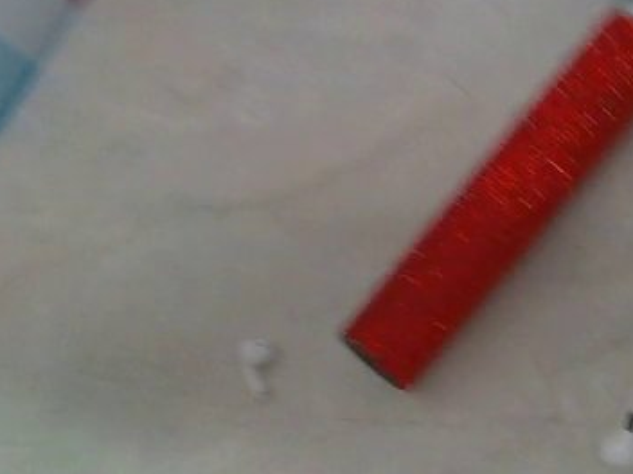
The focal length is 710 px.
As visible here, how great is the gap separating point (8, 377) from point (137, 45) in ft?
1.023

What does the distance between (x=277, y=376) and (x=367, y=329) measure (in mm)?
83

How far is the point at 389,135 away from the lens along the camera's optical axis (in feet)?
1.330

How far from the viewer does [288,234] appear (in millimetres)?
411

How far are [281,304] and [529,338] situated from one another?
144mm

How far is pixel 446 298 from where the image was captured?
0.954 feet

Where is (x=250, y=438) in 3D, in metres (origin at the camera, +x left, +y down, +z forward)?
(0.032, 0.100, 0.349)

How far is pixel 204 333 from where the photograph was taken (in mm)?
408

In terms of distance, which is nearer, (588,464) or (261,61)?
(588,464)

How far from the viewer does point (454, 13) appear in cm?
42.8

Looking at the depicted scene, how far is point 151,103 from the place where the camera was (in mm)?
583

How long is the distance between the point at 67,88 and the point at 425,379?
0.510 metres

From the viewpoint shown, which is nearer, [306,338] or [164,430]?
[306,338]

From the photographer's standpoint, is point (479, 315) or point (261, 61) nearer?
point (479, 315)

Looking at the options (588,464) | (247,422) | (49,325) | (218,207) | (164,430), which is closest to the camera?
(588,464)

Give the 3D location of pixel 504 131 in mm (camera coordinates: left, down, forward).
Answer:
(-97, -54, 359)

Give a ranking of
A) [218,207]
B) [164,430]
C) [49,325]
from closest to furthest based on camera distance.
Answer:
1. [164,430]
2. [218,207]
3. [49,325]

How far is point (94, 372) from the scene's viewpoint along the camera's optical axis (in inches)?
17.59

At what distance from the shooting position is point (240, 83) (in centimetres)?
52.2

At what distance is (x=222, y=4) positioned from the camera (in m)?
0.601

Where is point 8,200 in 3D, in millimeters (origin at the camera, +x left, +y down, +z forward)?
(266, -31, 637)

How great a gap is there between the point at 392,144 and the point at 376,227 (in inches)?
2.17

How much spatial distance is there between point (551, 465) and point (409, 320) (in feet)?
0.263
